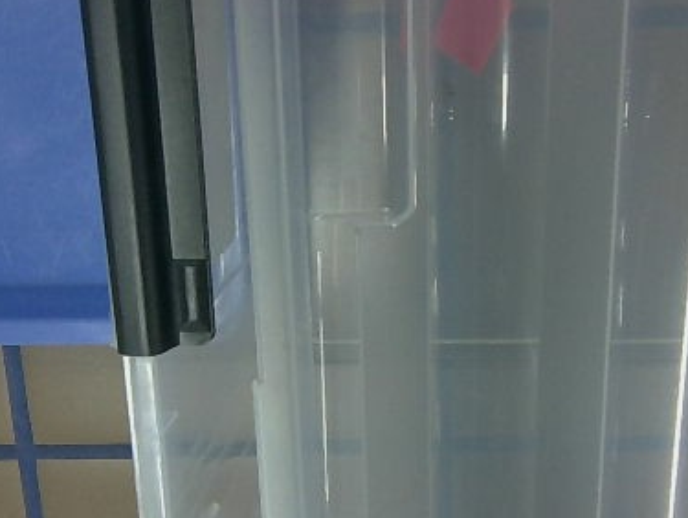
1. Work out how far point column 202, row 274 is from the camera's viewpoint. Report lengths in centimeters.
About 28.9 cm
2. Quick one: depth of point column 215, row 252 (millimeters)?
About 298 mm
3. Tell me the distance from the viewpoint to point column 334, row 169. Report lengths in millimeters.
About 442 mm
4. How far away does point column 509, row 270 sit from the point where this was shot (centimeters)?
About 45.5 cm
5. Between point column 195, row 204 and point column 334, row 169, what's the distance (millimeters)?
About 168 mm
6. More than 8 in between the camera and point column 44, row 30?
Yes
